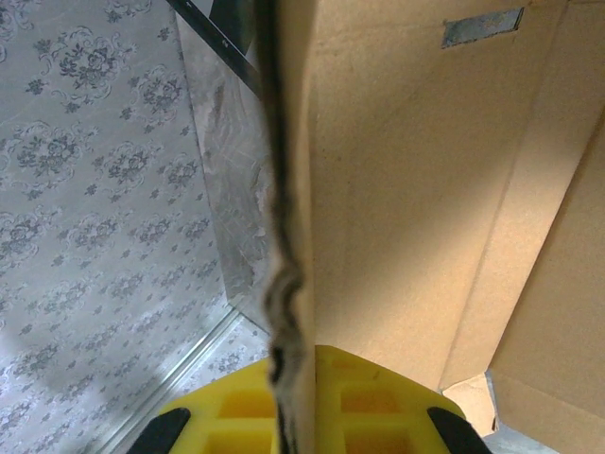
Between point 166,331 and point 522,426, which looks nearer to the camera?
point 522,426

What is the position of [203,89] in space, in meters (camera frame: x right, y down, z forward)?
(-0.109, -0.151, 0.401)

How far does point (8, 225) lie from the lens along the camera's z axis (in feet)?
1.080

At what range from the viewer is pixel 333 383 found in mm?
72

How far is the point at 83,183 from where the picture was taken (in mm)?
371

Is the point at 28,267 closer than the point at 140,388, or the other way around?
the point at 28,267

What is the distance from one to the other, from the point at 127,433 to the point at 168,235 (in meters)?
0.410

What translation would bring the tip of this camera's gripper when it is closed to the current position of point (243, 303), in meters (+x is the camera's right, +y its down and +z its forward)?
(-0.126, 0.121, 0.672)

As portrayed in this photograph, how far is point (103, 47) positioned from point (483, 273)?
356mm

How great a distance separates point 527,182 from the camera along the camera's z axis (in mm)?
201

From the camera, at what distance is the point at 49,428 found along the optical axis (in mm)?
519

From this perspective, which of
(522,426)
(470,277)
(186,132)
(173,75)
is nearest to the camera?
(470,277)

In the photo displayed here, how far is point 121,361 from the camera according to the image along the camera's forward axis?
0.586m

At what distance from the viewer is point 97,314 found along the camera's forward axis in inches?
19.10

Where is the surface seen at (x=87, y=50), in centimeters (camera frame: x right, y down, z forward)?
(-18.4, -15.0, 31.0)

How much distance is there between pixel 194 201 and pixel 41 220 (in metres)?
0.208

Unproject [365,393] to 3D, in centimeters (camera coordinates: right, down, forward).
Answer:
(1.2, 3.2, 7.1)

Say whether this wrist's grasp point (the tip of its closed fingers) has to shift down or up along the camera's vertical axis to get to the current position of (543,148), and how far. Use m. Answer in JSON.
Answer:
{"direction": "up", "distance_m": 0.077}

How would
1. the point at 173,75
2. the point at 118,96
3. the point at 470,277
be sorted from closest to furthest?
the point at 470,277, the point at 118,96, the point at 173,75

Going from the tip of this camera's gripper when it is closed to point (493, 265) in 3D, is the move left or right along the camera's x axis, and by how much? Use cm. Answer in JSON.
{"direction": "right", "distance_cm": 11.9}

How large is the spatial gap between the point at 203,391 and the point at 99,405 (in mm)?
663

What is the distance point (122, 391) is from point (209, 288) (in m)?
0.225

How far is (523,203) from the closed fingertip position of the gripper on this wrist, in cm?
17.8

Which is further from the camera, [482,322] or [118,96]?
[118,96]

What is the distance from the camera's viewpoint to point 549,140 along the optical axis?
0.621 ft

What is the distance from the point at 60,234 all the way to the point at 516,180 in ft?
1.343

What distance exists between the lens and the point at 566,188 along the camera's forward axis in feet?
0.715
